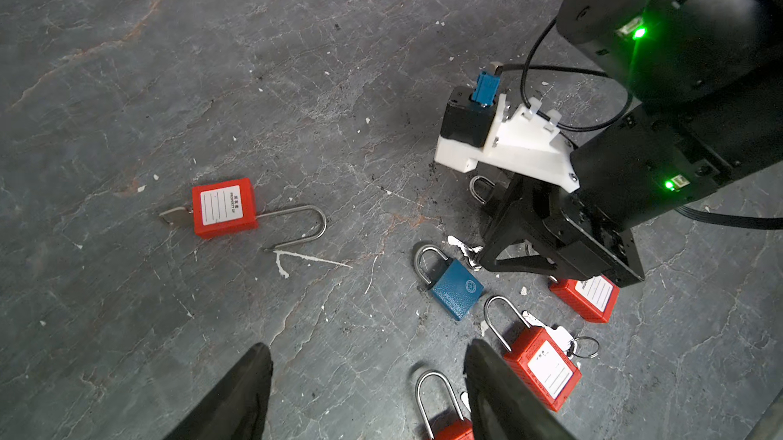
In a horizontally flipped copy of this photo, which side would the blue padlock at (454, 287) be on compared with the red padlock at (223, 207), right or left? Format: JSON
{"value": "left"}
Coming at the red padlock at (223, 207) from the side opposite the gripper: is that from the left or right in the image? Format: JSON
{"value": "left"}
